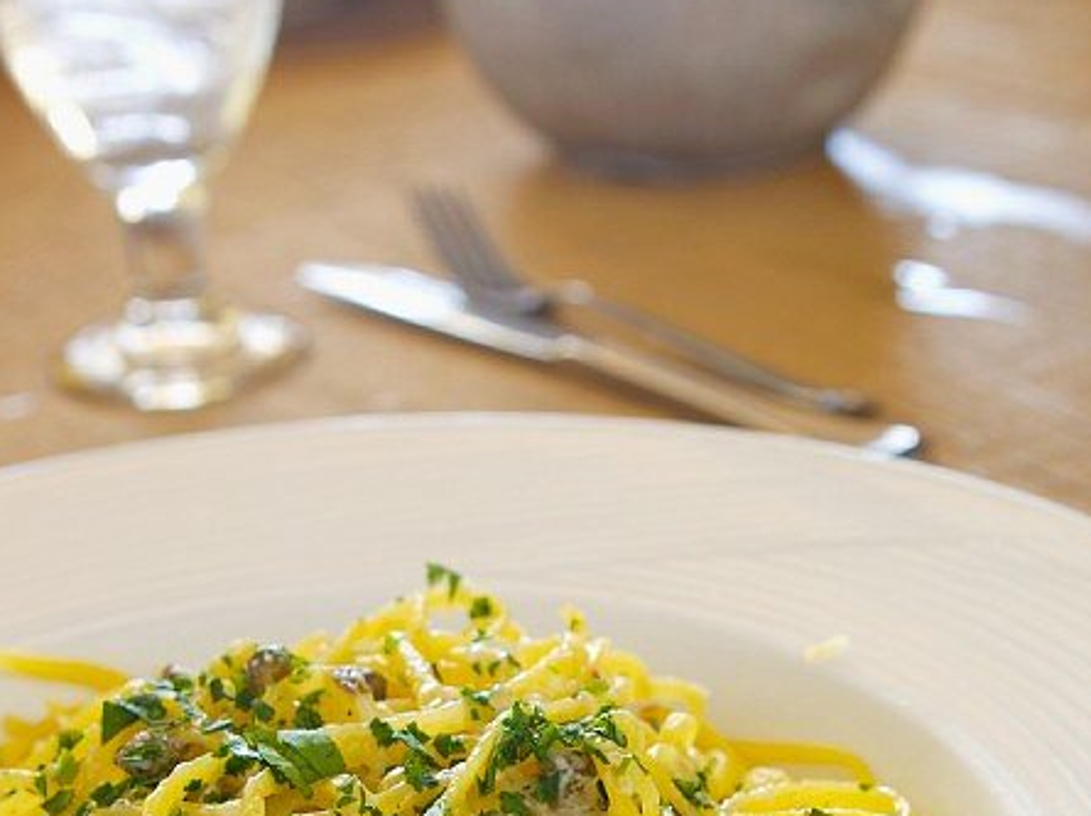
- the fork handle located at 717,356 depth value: 29 inches
